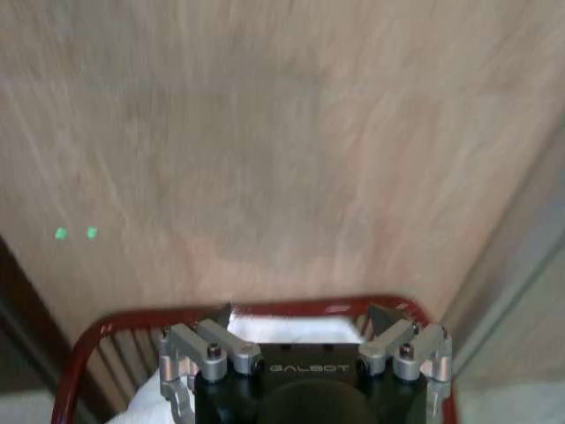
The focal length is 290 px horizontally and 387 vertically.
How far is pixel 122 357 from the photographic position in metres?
0.345

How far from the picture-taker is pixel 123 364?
35.1 centimetres

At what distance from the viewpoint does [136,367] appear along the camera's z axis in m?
0.358

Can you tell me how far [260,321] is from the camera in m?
0.343

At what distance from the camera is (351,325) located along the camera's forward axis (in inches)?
14.04

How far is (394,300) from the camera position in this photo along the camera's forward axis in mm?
368

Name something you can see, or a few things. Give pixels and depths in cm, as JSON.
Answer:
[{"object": "towel", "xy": [291, 329], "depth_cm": 34.3}]
